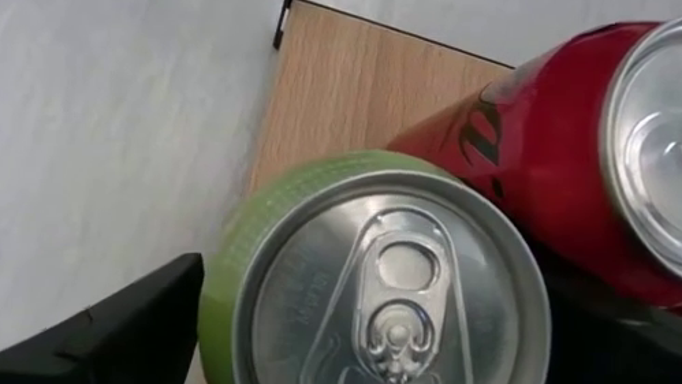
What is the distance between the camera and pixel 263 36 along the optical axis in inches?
9.51

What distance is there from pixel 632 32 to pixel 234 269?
0.094 m

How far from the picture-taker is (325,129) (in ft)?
0.647

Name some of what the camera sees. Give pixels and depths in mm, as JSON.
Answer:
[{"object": "red cola can", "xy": [582, 152], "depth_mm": 90}]

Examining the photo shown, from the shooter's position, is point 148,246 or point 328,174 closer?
point 328,174

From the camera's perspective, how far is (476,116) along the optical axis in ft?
0.402

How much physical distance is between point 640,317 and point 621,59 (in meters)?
0.050

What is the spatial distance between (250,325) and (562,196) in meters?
0.067

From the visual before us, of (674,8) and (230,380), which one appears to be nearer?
(230,380)

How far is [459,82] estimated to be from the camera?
215 millimetres

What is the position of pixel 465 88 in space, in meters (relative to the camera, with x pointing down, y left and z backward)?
(-0.049, -0.058, -0.215)

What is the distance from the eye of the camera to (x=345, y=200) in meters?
0.080

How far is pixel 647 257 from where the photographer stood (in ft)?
0.285

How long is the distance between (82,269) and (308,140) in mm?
131

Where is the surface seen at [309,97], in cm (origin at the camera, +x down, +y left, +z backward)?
(-4.1, 1.4, -19.6)

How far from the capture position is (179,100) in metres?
0.228

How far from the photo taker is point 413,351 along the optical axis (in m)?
0.078

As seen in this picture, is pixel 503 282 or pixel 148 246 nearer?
pixel 503 282
